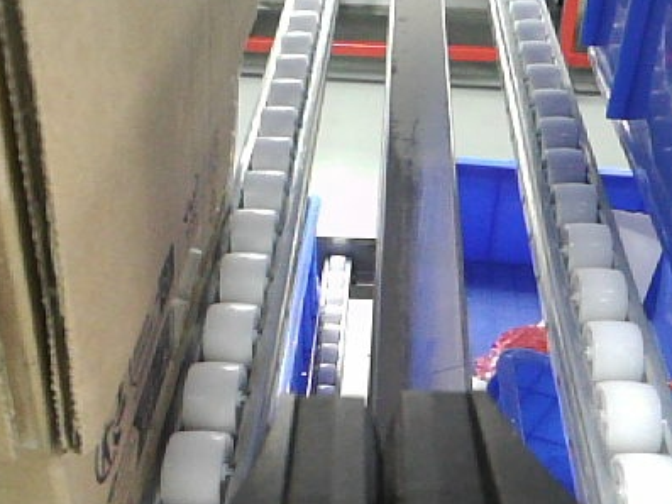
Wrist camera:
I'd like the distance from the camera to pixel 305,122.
about 0.532 m
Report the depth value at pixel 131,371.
about 0.254 m
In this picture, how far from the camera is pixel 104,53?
about 0.193 m
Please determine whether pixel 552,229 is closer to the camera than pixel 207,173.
no
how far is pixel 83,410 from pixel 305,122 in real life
about 0.357 m
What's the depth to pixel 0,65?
about 0.140 m
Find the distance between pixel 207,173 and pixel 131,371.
about 0.143 m
